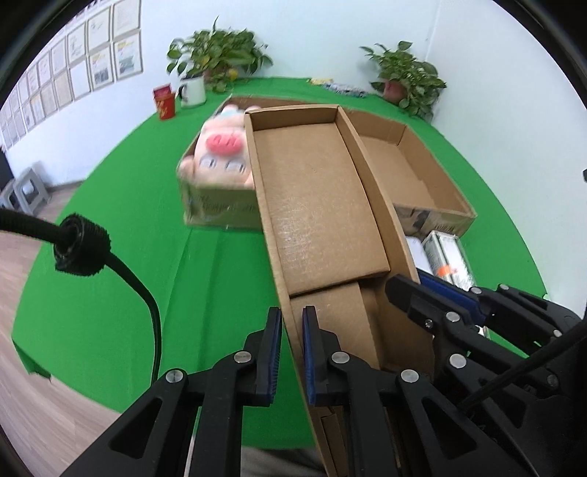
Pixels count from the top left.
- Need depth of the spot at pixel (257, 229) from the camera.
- About 28.5 cm.
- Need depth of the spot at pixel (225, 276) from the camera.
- About 24.5 cm.
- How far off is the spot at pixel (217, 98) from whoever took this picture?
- About 63.7 cm.
